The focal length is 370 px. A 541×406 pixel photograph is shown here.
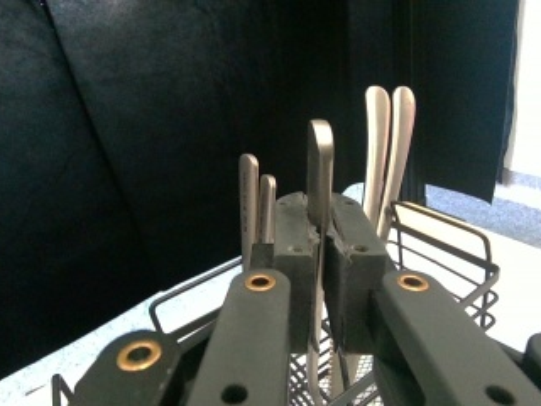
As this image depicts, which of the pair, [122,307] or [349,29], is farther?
[349,29]

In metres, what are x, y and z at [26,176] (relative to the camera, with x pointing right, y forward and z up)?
(-0.572, 0.870, 0.061)

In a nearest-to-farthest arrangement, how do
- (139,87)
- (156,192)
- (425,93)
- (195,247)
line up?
(139,87)
(156,192)
(195,247)
(425,93)

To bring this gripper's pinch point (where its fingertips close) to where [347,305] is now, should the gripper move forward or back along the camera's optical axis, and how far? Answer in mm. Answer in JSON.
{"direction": "back", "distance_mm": 30}

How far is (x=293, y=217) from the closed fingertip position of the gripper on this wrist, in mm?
10

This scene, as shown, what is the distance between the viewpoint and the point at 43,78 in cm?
84.7

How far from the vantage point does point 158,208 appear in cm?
107.9

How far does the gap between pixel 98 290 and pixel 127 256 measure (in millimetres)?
120

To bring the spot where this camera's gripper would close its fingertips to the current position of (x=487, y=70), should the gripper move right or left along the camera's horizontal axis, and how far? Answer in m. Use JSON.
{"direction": "right", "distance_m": 0.654}

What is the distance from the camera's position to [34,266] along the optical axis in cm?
93.4

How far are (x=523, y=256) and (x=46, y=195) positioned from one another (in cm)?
97.5

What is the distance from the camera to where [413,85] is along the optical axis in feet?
4.14

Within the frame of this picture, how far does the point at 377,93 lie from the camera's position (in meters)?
0.24

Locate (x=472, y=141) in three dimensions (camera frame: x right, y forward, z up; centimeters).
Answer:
(69.3, 123.3, 21.2)

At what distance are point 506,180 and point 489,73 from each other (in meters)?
0.81

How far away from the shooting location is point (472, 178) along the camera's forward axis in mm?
1290

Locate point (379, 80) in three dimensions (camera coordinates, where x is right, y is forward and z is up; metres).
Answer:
(0.393, 1.307, 0.441)

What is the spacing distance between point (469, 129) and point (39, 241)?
1328 millimetres

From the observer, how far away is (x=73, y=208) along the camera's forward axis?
0.96 meters

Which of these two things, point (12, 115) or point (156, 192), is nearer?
point (12, 115)

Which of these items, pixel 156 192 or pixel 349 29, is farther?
pixel 349 29

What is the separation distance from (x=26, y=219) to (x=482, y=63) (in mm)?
1339

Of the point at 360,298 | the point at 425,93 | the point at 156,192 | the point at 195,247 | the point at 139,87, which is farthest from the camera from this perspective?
the point at 425,93

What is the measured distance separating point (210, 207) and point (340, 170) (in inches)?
21.97

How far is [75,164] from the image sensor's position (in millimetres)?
932

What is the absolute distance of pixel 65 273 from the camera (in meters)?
0.98

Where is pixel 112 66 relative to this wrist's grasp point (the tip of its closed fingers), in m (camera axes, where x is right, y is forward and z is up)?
(-0.402, 0.800, 0.344)
